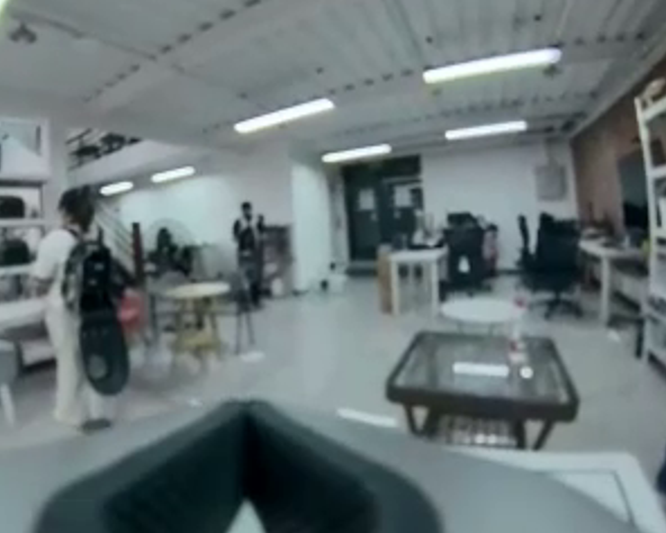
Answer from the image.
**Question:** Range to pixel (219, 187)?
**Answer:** 18.3 feet.

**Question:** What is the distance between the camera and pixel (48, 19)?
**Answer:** 5.1 feet.

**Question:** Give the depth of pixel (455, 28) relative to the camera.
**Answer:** 9.0 feet.

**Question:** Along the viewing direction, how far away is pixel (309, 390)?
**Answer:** 8.4 feet.

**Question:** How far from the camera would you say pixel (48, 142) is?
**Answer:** 8.9 feet.

